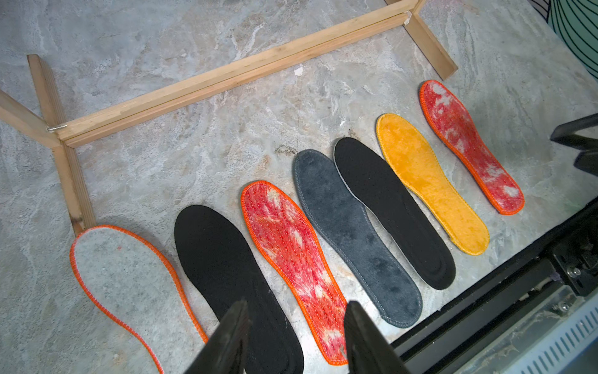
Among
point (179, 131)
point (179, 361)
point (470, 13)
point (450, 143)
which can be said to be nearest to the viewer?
point (179, 361)

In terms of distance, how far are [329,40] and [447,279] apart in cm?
37.8

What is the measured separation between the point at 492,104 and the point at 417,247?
302 millimetres

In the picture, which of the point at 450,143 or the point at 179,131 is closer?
the point at 179,131

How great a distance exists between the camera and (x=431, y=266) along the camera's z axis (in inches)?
11.53

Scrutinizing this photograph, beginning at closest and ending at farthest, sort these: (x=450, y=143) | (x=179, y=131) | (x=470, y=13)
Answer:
(x=179, y=131) → (x=450, y=143) → (x=470, y=13)

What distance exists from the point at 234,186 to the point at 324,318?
199 millimetres

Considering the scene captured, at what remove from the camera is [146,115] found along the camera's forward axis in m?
0.299

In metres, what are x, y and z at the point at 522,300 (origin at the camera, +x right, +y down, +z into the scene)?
(0.317, 0.150, 0.304)

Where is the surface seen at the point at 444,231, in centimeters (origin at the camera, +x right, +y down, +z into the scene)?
(21.6, 6.2, 31.7)

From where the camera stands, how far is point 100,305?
9.17 inches

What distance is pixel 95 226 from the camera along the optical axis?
243 mm

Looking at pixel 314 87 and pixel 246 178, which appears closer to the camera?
pixel 246 178

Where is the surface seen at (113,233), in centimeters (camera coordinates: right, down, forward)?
(-22.2, 5.2, 24.7)

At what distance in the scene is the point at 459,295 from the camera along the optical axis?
0.970 ft

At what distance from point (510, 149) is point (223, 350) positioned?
50.5 cm

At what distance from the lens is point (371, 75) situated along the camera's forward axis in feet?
1.240

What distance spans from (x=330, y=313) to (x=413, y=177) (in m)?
0.222

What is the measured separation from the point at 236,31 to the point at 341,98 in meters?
0.212

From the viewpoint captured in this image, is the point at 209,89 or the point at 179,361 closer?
the point at 179,361

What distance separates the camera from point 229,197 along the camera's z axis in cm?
29.1

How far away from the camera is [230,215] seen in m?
0.285

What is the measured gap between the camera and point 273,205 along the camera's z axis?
289 mm
